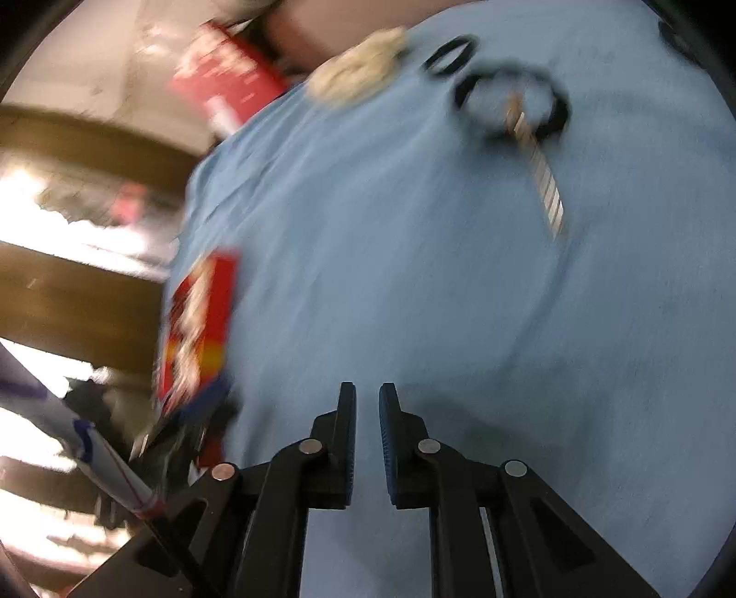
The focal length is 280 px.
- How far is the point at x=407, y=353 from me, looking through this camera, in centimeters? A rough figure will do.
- Approximately 14 centimeters
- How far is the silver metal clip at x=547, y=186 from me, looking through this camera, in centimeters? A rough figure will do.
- Approximately 10 centimeters
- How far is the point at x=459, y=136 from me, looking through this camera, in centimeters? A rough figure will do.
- Approximately 13 centimeters
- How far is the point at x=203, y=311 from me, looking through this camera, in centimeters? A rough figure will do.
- Approximately 28 centimeters
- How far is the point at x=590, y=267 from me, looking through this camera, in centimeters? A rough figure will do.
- Approximately 8 centimeters
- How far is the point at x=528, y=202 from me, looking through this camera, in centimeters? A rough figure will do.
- Approximately 10 centimeters
